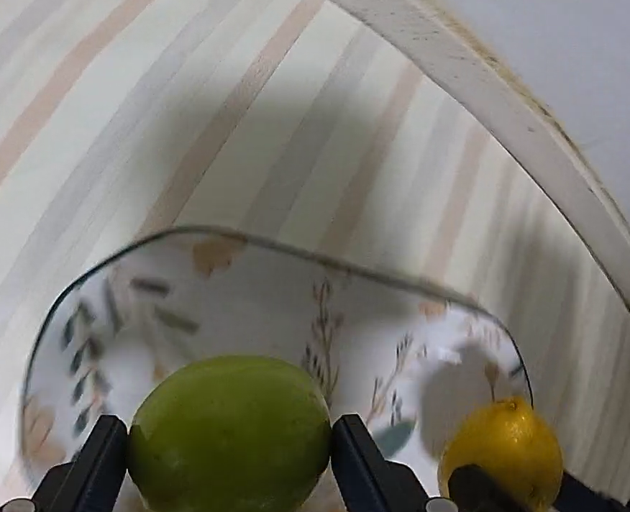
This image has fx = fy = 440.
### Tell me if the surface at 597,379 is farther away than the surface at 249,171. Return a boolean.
True

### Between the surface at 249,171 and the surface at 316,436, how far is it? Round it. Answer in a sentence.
The estimated distance from the surface at 249,171 to the surface at 316,436 is 14 cm.

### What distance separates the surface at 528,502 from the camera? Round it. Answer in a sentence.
Looking through the camera, the surface at 528,502 is about 14 cm away.

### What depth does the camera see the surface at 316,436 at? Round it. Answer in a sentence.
From the viewpoint of this photo, the surface at 316,436 is 10 cm away.

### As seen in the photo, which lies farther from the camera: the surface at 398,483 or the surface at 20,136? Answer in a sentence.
Of the surface at 398,483 and the surface at 20,136, the more distant from the viewpoint is the surface at 20,136.

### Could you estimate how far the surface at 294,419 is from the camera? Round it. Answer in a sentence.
The distance from the camera to the surface at 294,419 is 10 cm.

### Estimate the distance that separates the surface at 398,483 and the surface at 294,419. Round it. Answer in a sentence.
The distance of the surface at 398,483 from the surface at 294,419 is about 3 cm.

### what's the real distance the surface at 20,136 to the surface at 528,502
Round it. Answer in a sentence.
The straight-line distance between the surface at 20,136 and the surface at 528,502 is 26 cm.

